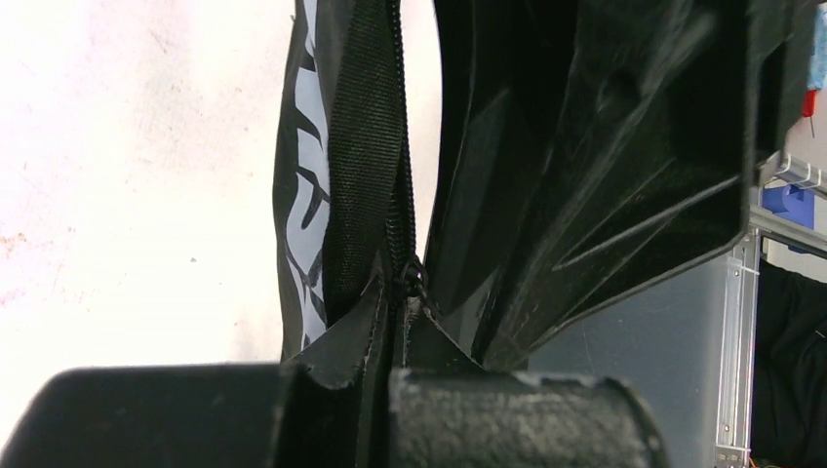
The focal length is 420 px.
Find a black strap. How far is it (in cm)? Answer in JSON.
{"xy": [366, 136], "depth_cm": 11.3}
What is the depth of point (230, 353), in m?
0.382
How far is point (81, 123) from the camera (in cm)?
34.9
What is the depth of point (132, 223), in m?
0.359
